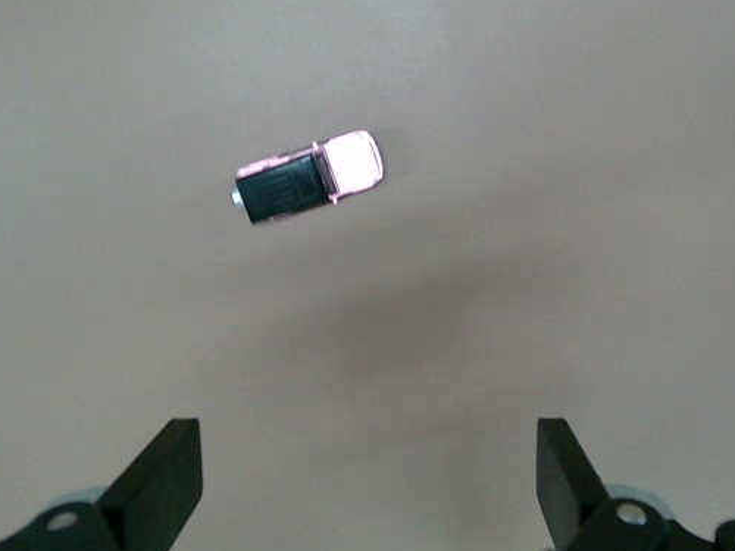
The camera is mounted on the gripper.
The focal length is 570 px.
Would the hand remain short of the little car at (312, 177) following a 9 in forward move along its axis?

Yes

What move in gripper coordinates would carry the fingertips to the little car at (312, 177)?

Left: 2.8 in, up: 2.5 in and forward: 13.1 in

